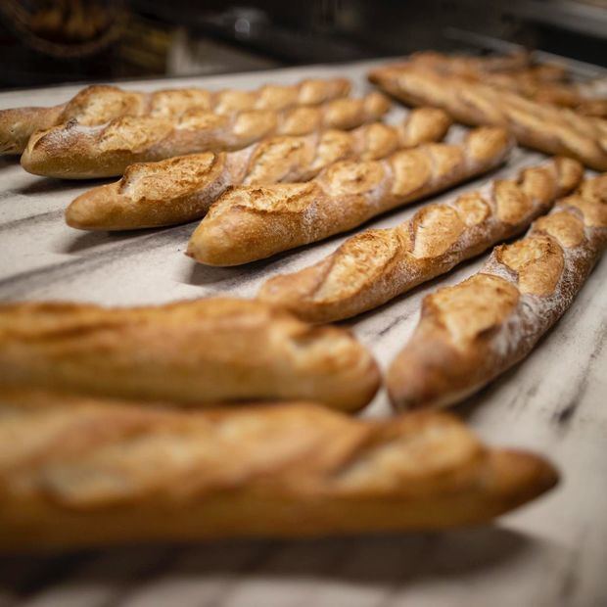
Find the depth of the crusty bread loaf at (x=242, y=166). A rough figure will do.
83 cm

Tell me the distance from the viewpoint to the spot at (x=32, y=18). A rough figure will do.
106 cm

More than 50 cm between the camera and the spot at (x=162, y=217)?
Yes

Find the depth of the spot at (x=26, y=238). A rough figure will do.
75 cm

